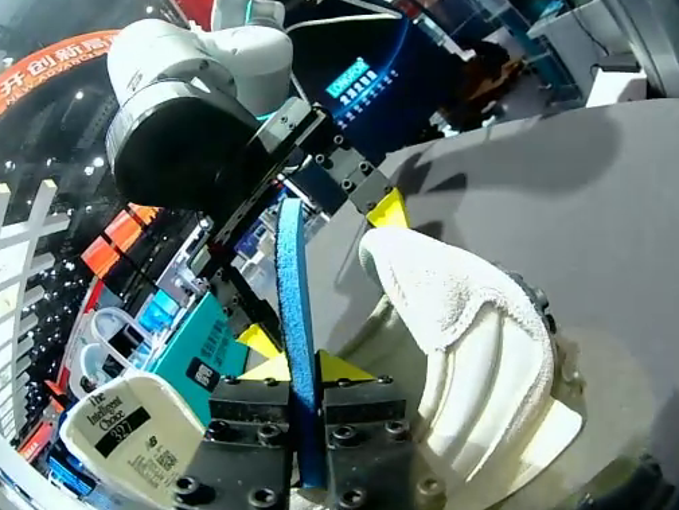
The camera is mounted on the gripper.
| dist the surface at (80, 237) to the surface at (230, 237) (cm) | 783.0 |
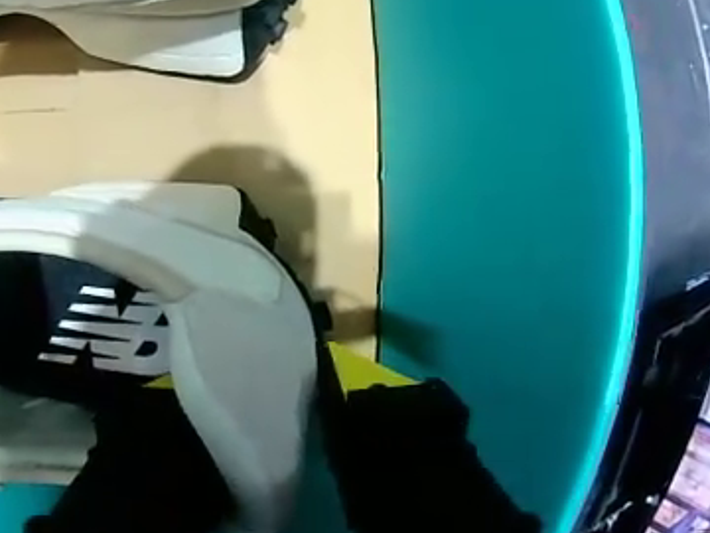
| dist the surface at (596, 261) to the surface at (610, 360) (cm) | 2.4 |
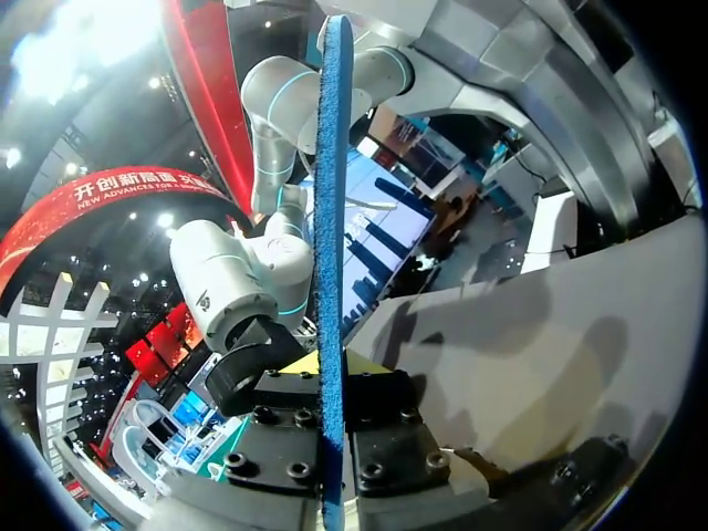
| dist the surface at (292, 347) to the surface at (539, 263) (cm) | 71.1 |
